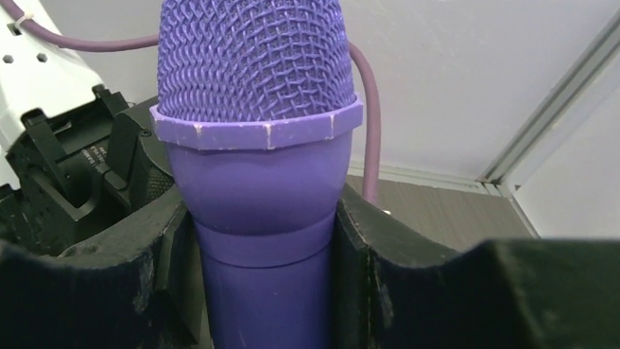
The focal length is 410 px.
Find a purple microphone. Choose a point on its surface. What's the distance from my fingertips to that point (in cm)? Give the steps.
Where the fingertips would meet: at (264, 177), depth ≈ 14.9 cm
Purple microphone: at (256, 113), depth ≈ 8.0 cm
Forward = object depth - fingertip depth = 8.0 - 14.9 = -6.9 cm
Right of the fingertips ≈ 0.0 cm
Down from the fingertips ≈ -2.1 cm
Straight-line distance = √(forward² + right² + down²) = √((-6.9)² + 0.0² + (-2.1)²) = 7.2 cm
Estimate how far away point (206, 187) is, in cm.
8.6
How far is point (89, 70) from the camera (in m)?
0.269
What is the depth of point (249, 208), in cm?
8.5
